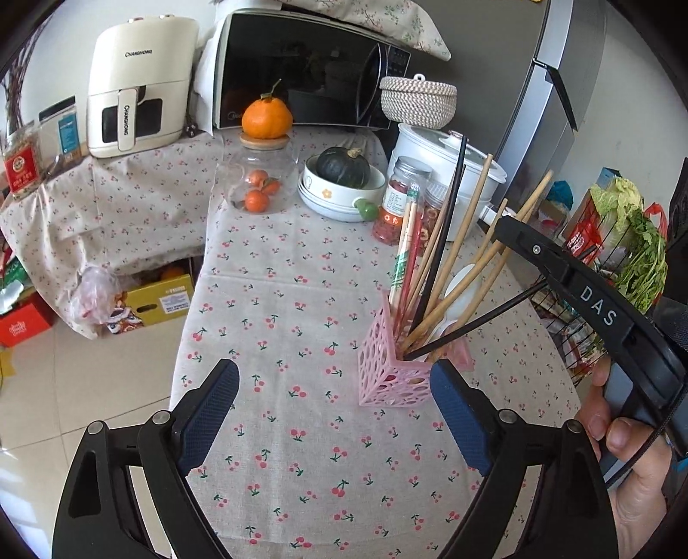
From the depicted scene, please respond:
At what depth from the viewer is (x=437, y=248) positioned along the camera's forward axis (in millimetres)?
193

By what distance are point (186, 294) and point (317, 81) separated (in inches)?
22.35

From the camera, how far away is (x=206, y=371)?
0.786ft

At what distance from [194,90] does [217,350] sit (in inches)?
21.06

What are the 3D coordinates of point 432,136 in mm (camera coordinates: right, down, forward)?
(192, -307, 436)

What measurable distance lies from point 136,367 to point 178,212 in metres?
0.381

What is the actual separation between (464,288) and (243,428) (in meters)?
0.229

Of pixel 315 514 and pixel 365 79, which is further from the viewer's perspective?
pixel 365 79

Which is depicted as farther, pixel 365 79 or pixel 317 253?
pixel 365 79

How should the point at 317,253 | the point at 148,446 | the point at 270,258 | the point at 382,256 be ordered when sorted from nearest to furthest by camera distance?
the point at 148,446, the point at 270,258, the point at 317,253, the point at 382,256

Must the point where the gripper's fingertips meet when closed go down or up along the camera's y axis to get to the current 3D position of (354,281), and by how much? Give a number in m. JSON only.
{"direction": "up", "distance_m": 0.048}

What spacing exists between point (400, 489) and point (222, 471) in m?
0.166

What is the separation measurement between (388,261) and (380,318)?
21.0 cm

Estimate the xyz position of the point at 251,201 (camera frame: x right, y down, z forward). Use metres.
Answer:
(-0.143, -0.149, 0.411)

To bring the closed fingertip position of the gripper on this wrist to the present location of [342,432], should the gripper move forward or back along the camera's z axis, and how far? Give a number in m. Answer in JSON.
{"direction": "forward", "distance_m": 0.099}

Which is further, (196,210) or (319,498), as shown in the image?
(196,210)

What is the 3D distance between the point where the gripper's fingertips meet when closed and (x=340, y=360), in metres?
0.162

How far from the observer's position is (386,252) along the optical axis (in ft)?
1.429

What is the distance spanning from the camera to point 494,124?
0.517m

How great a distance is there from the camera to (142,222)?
0.431 meters

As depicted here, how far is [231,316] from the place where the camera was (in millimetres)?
289

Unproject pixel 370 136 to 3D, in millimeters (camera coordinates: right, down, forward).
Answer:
(97, -440, 663)

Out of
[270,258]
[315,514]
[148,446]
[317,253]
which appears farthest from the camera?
[317,253]

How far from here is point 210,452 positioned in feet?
0.612

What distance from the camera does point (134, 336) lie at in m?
0.529

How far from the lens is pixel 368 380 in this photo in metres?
0.238

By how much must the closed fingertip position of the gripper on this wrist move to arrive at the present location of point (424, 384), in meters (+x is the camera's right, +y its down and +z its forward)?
(0.079, 0.049, 0.086)
